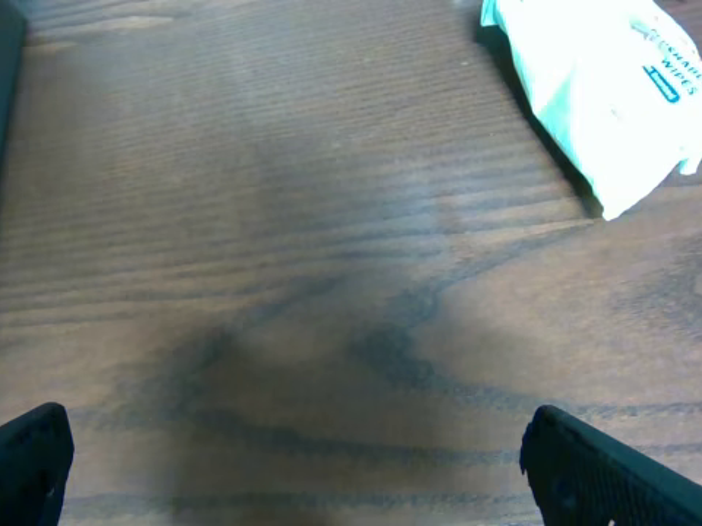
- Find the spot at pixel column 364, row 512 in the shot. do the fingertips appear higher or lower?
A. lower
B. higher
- B.
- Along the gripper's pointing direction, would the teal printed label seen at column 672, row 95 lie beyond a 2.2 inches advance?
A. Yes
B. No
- A.
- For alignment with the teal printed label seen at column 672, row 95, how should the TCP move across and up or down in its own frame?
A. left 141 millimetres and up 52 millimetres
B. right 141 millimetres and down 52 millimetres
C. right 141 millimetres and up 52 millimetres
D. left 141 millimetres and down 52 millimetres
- C.
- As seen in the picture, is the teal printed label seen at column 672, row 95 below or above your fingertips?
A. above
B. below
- A.
